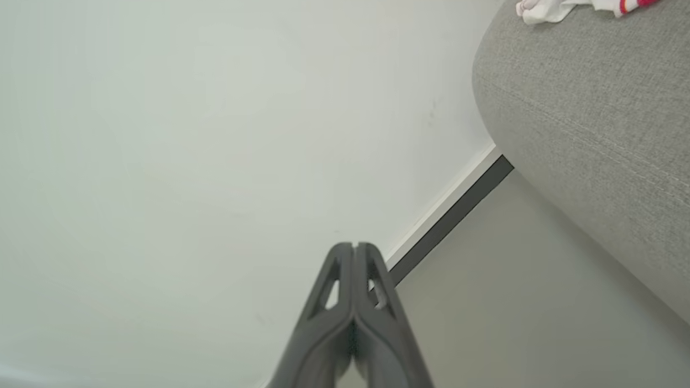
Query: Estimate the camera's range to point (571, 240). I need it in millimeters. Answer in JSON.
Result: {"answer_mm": 601}
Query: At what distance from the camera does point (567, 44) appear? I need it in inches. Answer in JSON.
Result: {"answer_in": 11.7}
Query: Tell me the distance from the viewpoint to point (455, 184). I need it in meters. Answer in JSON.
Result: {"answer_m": 0.790}
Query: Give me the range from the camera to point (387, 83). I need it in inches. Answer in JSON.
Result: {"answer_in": 27.3}
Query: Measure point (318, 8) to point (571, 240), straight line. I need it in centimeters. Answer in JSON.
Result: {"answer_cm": 51.2}
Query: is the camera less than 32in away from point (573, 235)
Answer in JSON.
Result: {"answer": true}
